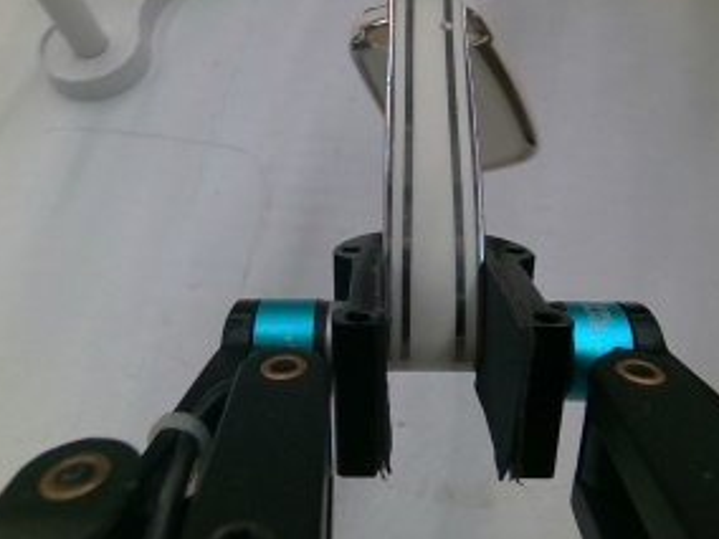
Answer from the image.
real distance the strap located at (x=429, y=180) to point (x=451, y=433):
7 inches.
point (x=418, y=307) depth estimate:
3 inches.
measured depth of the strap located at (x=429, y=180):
3 inches.
